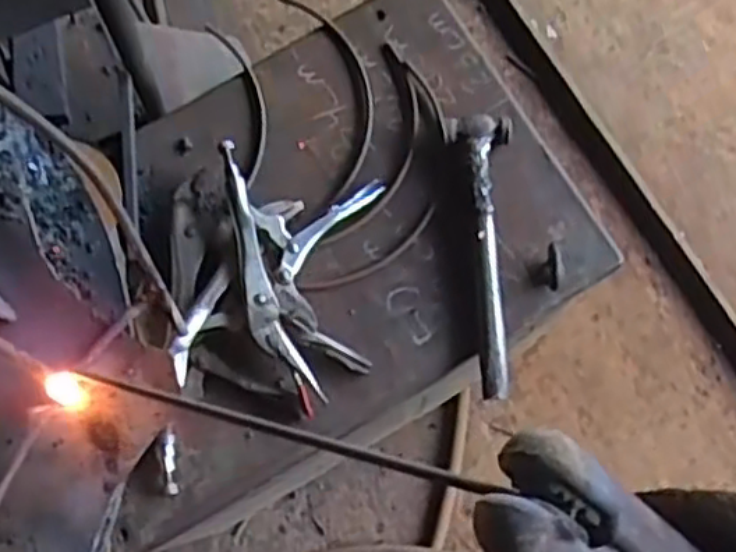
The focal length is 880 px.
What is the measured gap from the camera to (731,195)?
1.337 metres

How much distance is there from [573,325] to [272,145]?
637 mm

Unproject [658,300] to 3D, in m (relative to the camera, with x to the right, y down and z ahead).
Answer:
(0.419, 0.035, 1.270)

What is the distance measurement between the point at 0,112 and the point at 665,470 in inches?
39.88

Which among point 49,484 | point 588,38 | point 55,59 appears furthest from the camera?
point 588,38

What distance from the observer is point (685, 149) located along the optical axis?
136.5 cm

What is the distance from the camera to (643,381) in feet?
4.079

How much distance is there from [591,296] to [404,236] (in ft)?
1.924

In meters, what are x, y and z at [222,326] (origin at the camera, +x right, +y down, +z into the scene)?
(-0.117, 0.041, 0.708)

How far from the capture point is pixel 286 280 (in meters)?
0.718

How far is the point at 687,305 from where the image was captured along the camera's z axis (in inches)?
49.68

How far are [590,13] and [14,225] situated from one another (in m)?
1.234

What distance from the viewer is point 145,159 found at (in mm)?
787

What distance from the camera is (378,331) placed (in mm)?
734

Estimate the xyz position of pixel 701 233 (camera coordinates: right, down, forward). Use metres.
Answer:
(0.491, -0.063, 1.296)

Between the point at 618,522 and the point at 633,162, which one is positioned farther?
the point at 633,162

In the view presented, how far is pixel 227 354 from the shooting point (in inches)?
29.41

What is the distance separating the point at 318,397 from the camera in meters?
0.705

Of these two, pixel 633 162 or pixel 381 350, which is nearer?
pixel 381 350

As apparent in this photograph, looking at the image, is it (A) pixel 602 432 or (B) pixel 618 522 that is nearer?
(B) pixel 618 522

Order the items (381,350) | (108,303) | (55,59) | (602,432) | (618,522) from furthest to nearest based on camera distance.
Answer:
(602,432) → (55,59) → (381,350) → (108,303) → (618,522)

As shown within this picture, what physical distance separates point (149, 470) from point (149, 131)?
29.6cm

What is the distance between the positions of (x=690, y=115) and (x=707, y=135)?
0.144 feet
